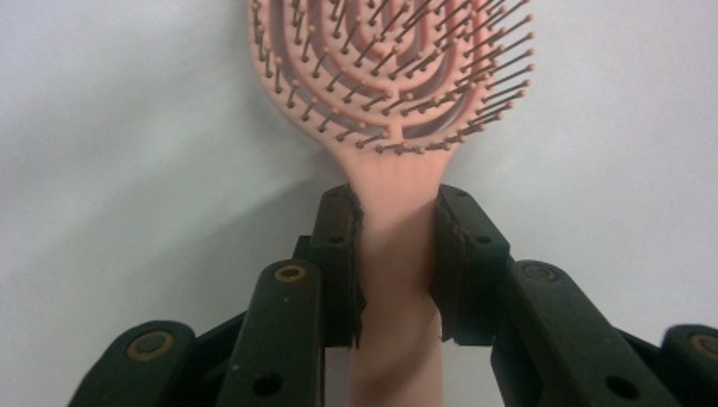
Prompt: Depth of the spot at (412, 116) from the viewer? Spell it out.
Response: Eight centimetres

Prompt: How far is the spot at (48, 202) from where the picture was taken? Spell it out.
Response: Eleven centimetres

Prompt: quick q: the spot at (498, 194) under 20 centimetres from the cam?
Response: Yes

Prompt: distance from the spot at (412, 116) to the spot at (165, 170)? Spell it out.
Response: Eight centimetres

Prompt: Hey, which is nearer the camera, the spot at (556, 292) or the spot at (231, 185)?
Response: The spot at (556, 292)

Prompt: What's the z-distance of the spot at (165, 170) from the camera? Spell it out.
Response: Eleven centimetres

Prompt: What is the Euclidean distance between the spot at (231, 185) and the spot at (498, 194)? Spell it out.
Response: Nine centimetres

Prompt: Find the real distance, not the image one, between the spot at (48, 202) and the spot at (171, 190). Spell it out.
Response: Four centimetres

